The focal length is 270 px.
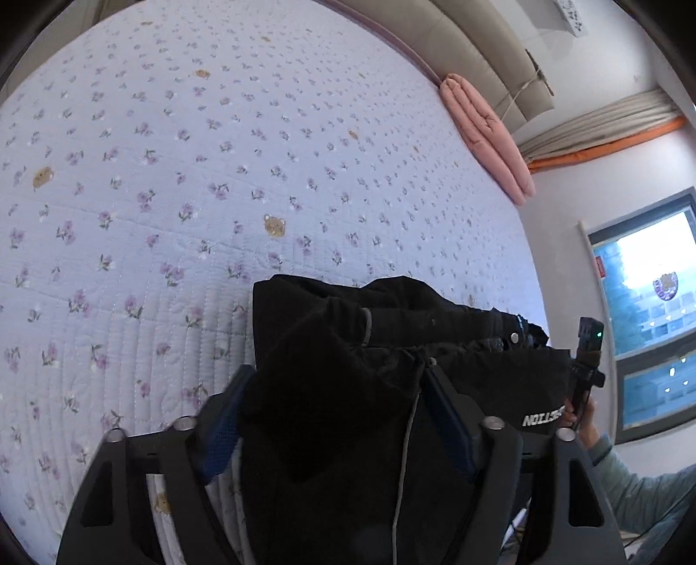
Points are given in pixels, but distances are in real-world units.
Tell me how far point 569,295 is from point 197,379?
2051 millimetres

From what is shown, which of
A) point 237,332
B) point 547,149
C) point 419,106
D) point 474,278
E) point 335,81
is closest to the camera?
point 237,332

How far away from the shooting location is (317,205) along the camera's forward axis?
25.8cm

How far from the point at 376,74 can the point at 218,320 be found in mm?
688

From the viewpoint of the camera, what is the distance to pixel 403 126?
0.47m

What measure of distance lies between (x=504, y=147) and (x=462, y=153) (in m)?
0.31

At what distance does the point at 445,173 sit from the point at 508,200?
2.609 feet

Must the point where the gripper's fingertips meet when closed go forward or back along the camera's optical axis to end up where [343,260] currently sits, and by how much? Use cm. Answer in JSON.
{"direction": "forward", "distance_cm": 13.1}

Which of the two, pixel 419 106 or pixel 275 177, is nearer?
pixel 275 177

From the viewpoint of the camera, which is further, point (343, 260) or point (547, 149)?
point (547, 149)

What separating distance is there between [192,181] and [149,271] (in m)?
0.08

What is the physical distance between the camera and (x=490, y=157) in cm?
84.7

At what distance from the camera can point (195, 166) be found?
18.0 centimetres

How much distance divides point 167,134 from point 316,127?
188mm

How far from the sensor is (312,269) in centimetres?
23.4

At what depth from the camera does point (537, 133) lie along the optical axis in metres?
1.36

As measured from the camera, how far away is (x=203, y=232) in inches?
6.97

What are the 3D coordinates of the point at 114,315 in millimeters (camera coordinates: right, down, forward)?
(-144, 12, 123)

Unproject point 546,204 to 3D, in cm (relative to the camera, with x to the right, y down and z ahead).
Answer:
(156.9, -70.7, 153.2)

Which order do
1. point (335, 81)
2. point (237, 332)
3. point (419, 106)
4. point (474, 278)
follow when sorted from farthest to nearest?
1. point (419, 106)
2. point (474, 278)
3. point (335, 81)
4. point (237, 332)

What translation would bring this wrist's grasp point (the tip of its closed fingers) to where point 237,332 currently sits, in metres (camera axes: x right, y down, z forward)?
(-0.074, -0.009, 0.047)

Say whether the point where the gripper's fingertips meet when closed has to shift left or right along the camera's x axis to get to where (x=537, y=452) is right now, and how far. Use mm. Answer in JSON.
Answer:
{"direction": "right", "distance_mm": 58}

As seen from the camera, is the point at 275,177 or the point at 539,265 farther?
the point at 539,265

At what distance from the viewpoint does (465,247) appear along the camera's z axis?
49.1cm

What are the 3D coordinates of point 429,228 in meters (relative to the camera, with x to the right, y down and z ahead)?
(0.138, -0.107, 0.402)

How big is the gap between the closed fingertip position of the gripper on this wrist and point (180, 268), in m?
0.13

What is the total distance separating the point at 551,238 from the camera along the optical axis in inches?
59.14
